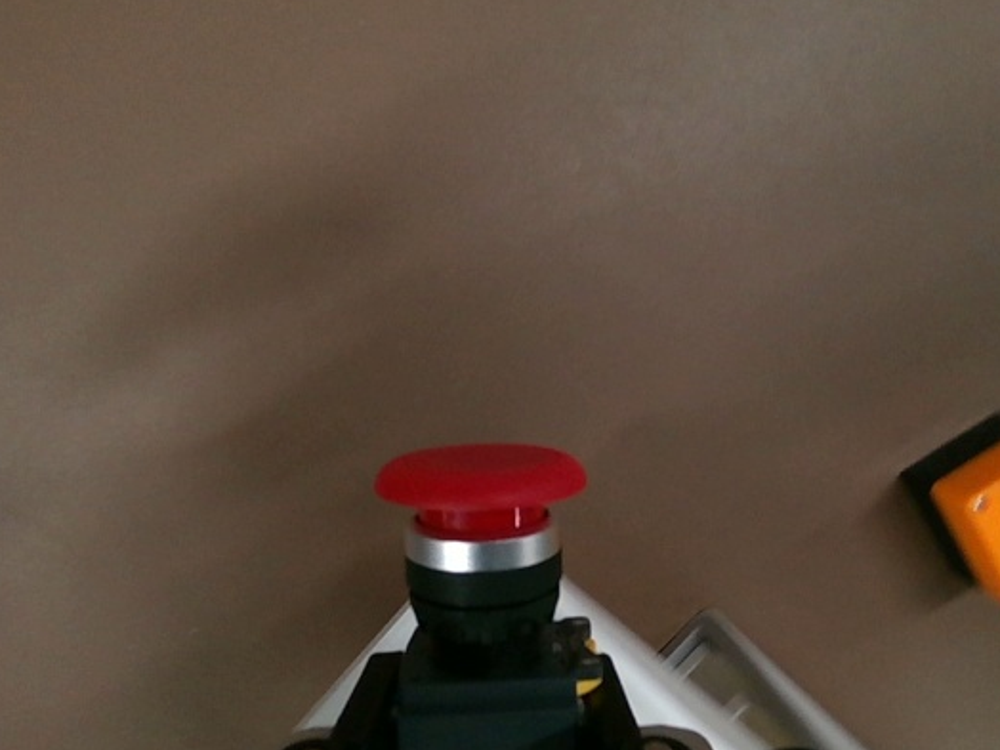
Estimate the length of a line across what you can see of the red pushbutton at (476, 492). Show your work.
Actual size ~ 3.7 cm
Edges: (376, 492), (579, 492)
Size in pixels = 579 - 376 = 203 px
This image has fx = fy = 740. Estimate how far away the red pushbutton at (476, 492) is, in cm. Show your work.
Distance = focal length * actual size / size in pixels = 740 * 3.7 / 203 = 13.5 cm
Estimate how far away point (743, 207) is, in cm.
40.1
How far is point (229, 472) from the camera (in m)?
0.405
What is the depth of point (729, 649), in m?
0.428
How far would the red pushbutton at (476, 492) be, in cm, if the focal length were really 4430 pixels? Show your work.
Distance = focal length * actual size / size in pixels = 4430 * 3.7 / 203 = 80.7 cm
